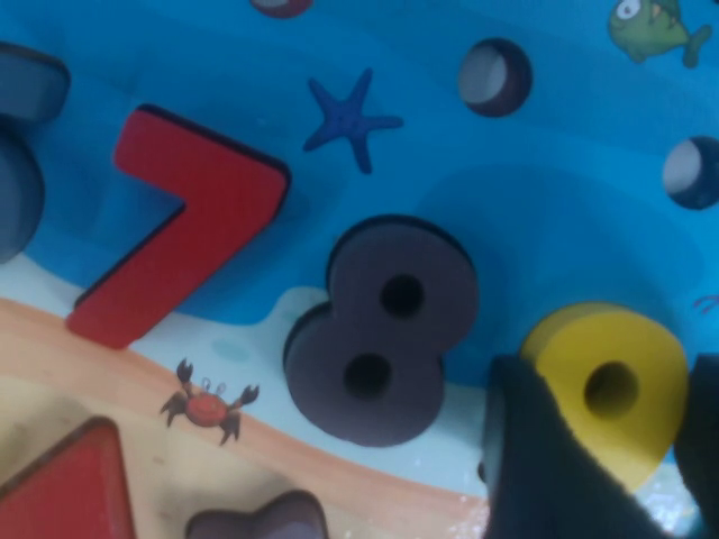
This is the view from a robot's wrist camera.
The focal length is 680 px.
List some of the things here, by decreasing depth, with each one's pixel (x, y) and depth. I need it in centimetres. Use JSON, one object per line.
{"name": "red triangle block", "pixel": [79, 489], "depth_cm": 12.0}
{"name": "dark purple number eight", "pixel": [363, 365], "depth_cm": 12.0}
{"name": "blue puzzle board", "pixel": [558, 201], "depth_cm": 11.8}
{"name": "red number seven", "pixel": [230, 191], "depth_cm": 11.0}
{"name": "dark blue number block", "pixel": [34, 85], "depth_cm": 10.6}

